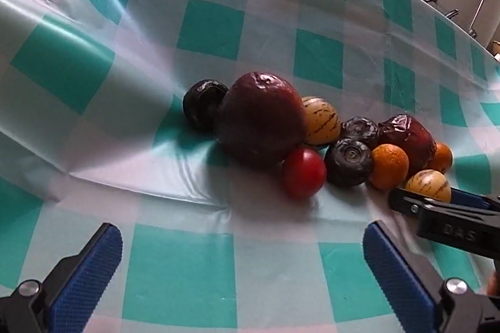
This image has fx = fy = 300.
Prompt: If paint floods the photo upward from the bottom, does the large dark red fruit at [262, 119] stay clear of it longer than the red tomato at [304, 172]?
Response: yes

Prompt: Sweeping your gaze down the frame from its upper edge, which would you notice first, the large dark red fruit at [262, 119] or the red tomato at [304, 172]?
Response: the large dark red fruit

